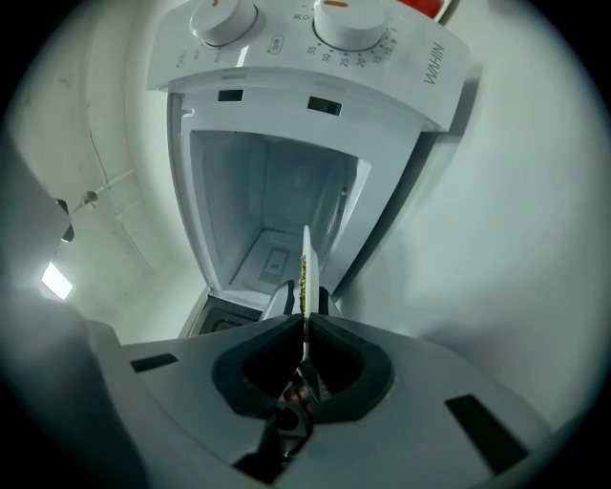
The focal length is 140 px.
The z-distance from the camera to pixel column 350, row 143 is 10 cm.
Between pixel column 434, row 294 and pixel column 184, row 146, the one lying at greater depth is pixel column 184, row 146.
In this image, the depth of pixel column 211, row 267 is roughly 22 cm.
